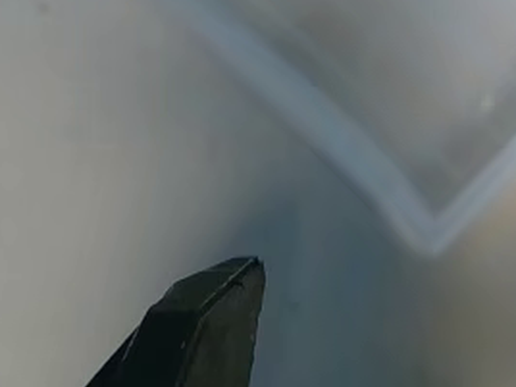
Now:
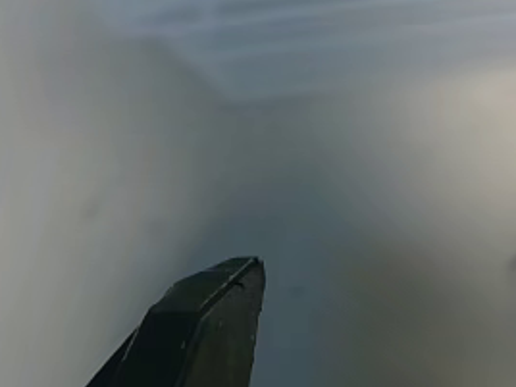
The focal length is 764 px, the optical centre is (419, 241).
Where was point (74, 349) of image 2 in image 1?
hidden
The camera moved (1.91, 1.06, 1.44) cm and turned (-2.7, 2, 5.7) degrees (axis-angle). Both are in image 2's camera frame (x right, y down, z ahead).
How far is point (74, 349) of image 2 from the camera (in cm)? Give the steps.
In image 1: hidden, so can't triangulate
Depth by eye ≈ 16.1 cm
